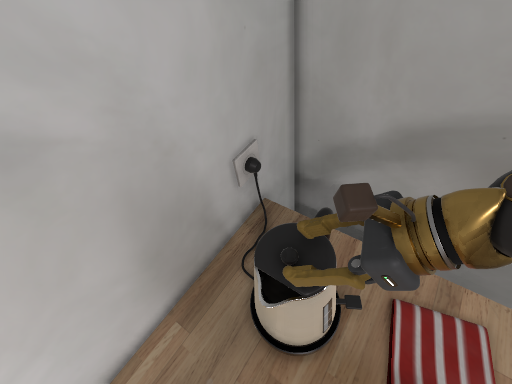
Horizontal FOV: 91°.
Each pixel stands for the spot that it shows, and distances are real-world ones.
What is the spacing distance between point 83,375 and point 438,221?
554 millimetres

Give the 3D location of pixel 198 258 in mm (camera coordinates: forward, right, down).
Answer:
(568, -130, 150)

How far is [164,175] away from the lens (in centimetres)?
39.9

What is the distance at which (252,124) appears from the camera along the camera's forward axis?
549 millimetres

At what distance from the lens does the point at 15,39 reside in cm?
21.2

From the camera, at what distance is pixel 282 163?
755 mm

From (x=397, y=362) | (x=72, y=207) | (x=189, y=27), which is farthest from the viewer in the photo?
(x=397, y=362)

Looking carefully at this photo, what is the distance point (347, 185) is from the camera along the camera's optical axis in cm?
19.0

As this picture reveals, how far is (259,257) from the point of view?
1.203 feet

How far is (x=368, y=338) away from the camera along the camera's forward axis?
472mm

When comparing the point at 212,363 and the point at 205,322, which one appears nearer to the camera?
the point at 212,363

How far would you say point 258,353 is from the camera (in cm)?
47.6

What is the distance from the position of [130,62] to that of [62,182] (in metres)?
0.16

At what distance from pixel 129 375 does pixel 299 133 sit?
0.69 metres

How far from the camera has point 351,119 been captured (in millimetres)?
610

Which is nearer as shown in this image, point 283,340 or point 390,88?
point 283,340

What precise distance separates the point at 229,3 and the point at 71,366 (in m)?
0.60

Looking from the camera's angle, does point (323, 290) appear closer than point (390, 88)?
Yes

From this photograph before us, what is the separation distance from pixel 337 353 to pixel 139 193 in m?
0.45

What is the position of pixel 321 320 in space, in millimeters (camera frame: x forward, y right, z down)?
(399, 104, 204)

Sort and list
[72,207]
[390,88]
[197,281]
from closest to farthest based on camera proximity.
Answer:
1. [72,207]
2. [390,88]
3. [197,281]

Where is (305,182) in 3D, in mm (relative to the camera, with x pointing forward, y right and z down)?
(866, 171, -33)

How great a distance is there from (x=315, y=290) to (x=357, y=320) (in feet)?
0.79
